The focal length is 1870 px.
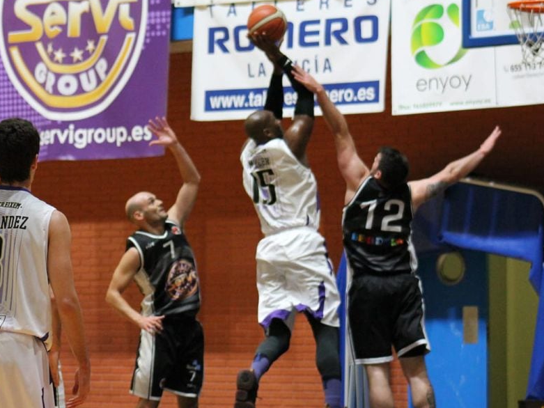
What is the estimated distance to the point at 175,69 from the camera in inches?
776

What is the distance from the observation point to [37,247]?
7437mm

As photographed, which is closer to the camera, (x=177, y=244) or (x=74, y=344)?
(x=74, y=344)

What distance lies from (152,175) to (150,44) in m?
2.42

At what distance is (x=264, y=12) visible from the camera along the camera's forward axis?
42.5 feet

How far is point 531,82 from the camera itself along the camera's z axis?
1519cm

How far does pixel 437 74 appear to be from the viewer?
51.9 feet

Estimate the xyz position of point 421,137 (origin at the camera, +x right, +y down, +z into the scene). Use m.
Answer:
(1.42, -0.63, 17.86)

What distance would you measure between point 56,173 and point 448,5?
20.0 feet

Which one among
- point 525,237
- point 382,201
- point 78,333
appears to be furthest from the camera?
point 525,237

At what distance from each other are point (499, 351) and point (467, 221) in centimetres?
203

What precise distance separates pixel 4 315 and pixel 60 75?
10893 millimetres

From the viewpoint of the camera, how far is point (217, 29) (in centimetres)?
1711

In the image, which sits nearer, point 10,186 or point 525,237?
point 10,186

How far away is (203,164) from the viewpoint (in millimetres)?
19282

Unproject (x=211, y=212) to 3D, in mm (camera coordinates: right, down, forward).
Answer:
(-621, 82, 19142)

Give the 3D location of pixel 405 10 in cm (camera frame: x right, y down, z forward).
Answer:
(114, -166, 1613)

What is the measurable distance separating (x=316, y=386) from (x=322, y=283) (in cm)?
571

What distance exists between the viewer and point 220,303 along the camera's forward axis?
62.0 ft

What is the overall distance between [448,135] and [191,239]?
10.2 feet

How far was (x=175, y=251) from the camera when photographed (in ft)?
47.1

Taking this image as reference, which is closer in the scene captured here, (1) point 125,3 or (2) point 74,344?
(2) point 74,344

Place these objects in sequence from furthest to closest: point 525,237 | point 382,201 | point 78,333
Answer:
point 525,237
point 382,201
point 78,333
